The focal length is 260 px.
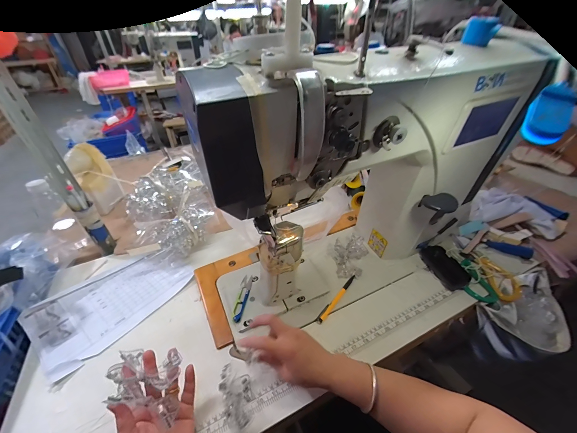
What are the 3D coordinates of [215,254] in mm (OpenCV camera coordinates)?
(-189, 98, 668)

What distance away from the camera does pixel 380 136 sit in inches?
12.20

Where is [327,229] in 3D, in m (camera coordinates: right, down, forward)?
(0.097, 0.032, 0.646)

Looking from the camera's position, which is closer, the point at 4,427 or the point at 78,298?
the point at 4,427

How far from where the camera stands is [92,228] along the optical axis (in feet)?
2.030

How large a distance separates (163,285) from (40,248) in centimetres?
30.6

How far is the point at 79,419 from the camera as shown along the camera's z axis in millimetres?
392

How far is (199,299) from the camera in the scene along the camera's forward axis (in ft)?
1.798

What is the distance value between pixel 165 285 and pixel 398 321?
498 millimetres

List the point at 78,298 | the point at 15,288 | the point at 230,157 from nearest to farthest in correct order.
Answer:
the point at 230,157, the point at 15,288, the point at 78,298

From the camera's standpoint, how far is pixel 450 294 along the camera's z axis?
52.6 centimetres

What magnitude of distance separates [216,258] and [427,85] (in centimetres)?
56.0

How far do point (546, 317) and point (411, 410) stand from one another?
1.295 feet

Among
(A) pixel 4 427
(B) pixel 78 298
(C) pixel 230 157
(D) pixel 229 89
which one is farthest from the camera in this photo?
(B) pixel 78 298

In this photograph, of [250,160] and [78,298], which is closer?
[250,160]

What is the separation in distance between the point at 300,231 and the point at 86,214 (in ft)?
1.687

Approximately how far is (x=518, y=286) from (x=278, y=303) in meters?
0.479

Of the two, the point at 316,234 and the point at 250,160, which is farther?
the point at 316,234

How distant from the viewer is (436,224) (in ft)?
1.831

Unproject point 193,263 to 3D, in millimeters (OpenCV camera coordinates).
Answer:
(-235, 115, 639)

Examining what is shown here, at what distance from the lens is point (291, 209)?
0.384m

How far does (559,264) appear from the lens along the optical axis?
1.883 feet

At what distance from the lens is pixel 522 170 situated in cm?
94.0
